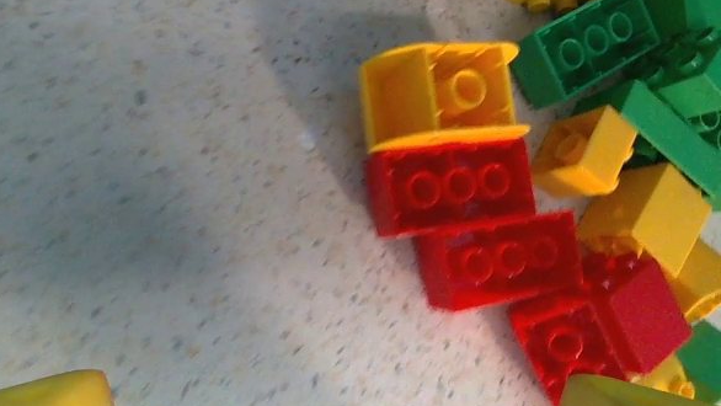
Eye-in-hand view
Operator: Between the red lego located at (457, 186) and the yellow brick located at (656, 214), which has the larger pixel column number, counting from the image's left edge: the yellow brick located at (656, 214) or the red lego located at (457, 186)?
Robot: the yellow brick
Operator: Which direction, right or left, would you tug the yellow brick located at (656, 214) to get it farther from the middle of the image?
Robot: right
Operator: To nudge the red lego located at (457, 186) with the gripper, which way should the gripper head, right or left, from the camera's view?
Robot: right
